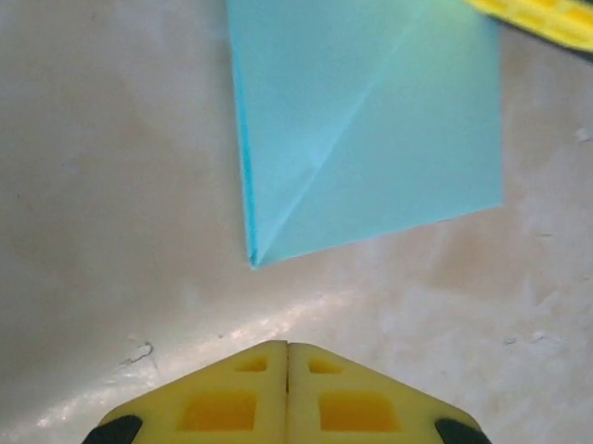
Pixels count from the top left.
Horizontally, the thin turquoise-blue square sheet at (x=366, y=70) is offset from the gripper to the right.
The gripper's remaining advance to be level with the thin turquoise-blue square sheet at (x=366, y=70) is 0.07 metres.
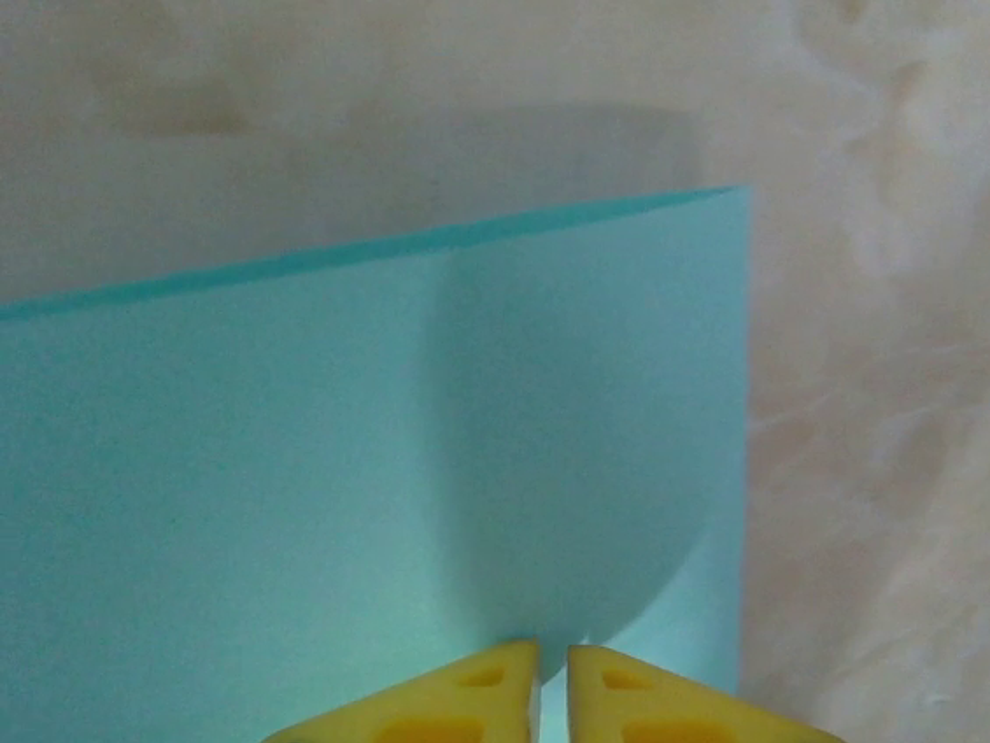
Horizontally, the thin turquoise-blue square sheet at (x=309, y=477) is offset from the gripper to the left.
